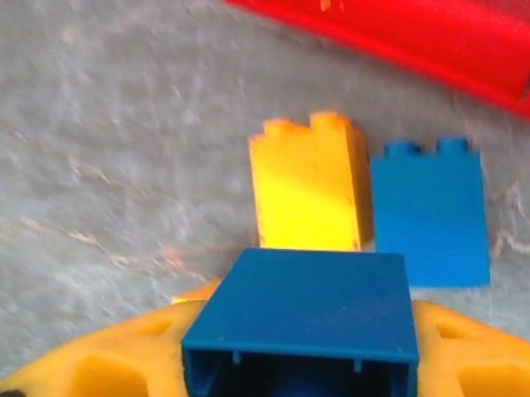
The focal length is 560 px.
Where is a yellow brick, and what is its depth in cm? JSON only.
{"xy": [311, 170], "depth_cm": 17.1}
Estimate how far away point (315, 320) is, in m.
0.08
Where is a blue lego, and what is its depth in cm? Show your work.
Position in the image: (311, 330)
Endpoints: (184, 359), (418, 359)
Span in pixels = 418 - 184 = 234 px
Actual span ≈ 2.9 cm
Distance from the camera = focal length * actual span / span in pixels = 560 * 2.9 / 234 = 6.9 cm
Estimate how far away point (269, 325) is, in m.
0.07
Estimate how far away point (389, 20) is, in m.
0.16
